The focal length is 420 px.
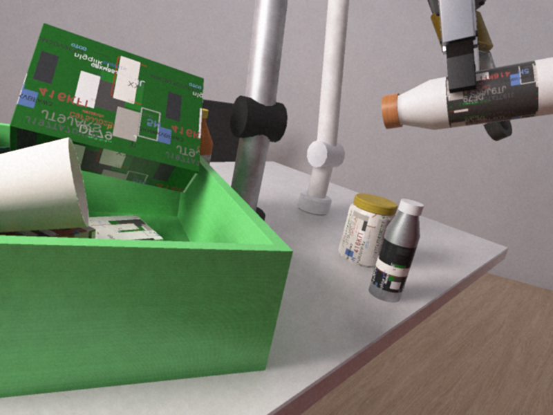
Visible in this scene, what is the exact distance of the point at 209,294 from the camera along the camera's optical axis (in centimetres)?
33.9

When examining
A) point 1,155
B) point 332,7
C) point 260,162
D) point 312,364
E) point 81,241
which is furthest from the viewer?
point 332,7

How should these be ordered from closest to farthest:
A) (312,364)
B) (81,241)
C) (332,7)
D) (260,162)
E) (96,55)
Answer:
(81,241) → (312,364) → (96,55) → (260,162) → (332,7)

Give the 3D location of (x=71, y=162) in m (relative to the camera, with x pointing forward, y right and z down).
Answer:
(0.410, -0.198, -0.043)

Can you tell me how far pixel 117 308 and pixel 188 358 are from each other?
0.078 meters

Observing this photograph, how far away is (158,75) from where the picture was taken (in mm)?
584

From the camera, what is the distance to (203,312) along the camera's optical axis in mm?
342

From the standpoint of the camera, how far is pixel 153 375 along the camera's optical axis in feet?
1.129

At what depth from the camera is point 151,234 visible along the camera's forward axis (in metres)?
0.554

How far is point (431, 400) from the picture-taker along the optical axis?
155.0 cm

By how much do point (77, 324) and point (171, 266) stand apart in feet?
0.253

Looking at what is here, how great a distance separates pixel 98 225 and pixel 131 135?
0.126m

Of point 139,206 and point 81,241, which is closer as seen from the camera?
point 81,241

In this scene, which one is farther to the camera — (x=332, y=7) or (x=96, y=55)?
(x=332, y=7)

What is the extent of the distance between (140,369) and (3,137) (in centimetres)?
42.6

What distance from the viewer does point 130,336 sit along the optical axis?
12.78 inches

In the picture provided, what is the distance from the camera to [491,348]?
2007 mm

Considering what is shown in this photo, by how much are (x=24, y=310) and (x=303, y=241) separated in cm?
49.9

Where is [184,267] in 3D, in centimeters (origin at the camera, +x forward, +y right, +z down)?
(32.2, -7.0, 4.5)

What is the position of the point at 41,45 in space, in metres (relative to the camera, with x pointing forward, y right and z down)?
(0.514, -0.285, -0.196)

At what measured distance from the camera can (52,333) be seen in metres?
0.300

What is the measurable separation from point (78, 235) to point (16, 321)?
0.420 feet

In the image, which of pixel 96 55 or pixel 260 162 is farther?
pixel 260 162
